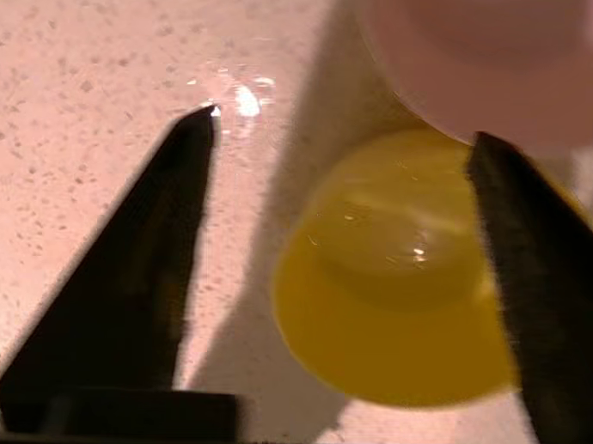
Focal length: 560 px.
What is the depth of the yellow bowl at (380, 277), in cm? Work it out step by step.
Actual span ≈ 12.3 cm
Endpoints: (355, 150), (407, 408)
Span in the image = √((407 − 355)² + (408 − 150)²) = 263 px
Depth = focal length × actual span / span in the image = 560 × 12.3 / 263 = 26.2 cm
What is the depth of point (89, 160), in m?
0.259
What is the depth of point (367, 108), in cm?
23.9
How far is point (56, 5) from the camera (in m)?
0.224
